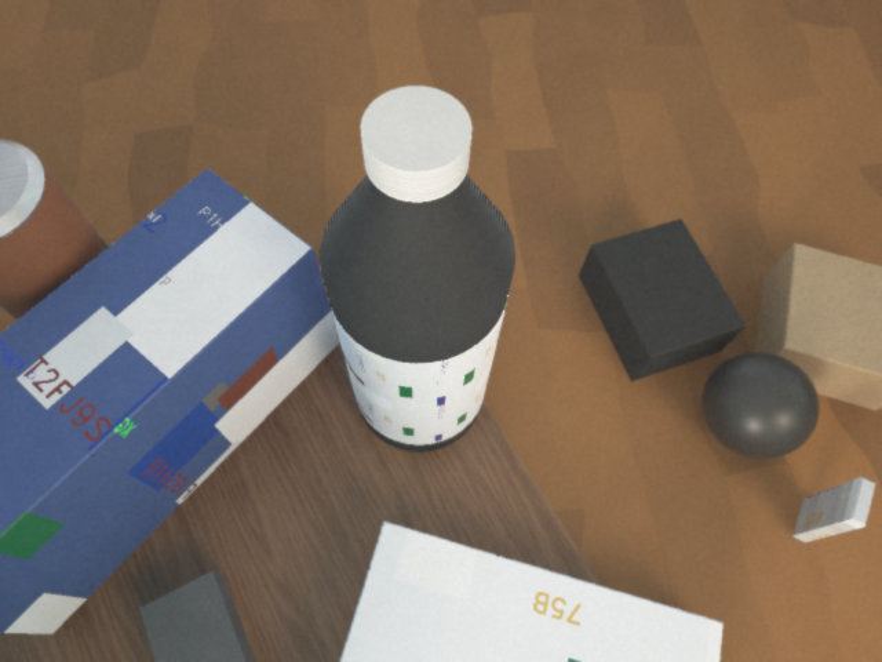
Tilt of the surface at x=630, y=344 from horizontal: 90 degrees
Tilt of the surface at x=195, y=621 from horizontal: 0 degrees
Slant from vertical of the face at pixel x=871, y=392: 0 degrees
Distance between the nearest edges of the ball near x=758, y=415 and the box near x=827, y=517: 2 cm
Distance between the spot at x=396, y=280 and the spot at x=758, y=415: 20 cm
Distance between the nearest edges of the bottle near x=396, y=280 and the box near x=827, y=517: 17 cm
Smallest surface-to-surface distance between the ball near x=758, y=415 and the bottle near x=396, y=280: 11 cm
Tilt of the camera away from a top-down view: 25 degrees
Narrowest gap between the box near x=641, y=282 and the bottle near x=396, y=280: 8 cm
